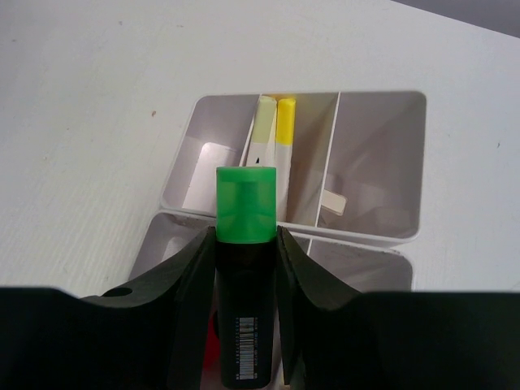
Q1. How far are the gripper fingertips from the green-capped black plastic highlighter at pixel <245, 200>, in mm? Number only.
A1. 24

